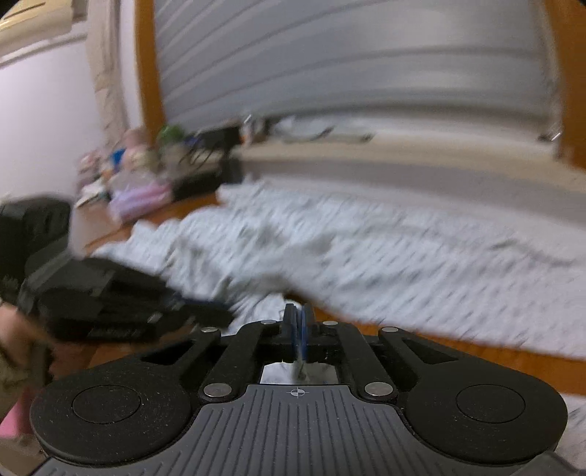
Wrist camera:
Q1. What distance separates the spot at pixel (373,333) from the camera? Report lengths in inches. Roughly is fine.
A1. 8 inches

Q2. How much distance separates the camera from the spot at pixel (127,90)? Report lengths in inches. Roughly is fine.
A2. 44 inches

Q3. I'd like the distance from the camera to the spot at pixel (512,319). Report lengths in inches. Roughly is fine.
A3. 7 inches

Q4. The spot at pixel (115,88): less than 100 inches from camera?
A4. yes

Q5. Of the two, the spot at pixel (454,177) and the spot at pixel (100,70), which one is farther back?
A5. the spot at pixel (100,70)

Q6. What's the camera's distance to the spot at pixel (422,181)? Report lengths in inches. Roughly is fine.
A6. 15 inches

